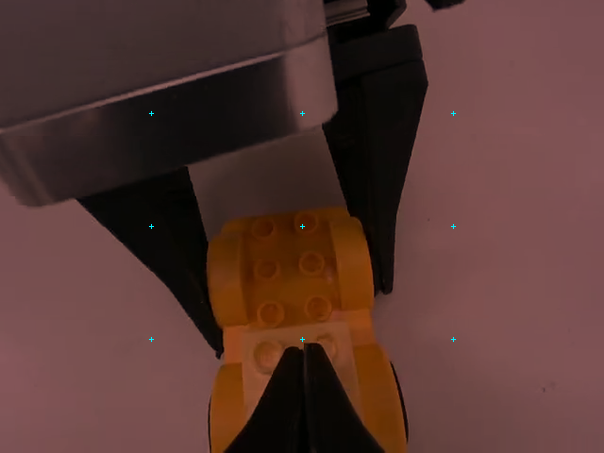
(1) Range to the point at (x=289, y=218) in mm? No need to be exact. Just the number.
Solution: 127
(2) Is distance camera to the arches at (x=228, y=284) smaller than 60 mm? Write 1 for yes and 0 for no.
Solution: 0
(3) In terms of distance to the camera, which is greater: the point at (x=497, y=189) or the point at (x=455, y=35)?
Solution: point at (x=455, y=35)
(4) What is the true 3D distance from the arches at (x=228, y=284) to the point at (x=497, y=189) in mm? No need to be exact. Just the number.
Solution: 124
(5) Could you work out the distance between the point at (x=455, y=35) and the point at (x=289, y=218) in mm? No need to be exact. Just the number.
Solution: 155
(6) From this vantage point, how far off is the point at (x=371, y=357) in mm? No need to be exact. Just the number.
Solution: 111
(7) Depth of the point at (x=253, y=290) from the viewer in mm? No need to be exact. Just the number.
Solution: 118
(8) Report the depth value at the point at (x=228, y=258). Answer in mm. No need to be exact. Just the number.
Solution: 117
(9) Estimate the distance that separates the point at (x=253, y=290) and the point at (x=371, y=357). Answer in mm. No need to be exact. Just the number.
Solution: 42
